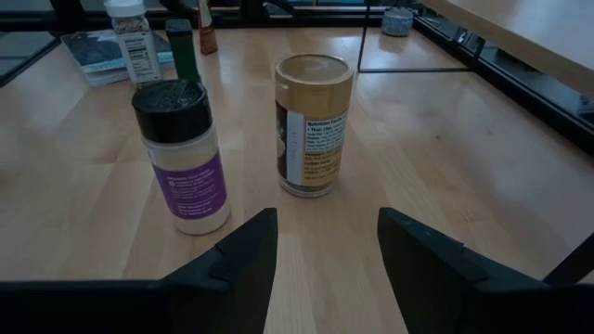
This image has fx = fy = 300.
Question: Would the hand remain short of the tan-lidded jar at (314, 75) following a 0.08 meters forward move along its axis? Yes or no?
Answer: yes

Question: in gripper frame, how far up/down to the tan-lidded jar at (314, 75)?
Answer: 0.041 meters up

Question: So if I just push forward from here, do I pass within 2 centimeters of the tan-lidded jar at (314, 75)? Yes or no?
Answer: no

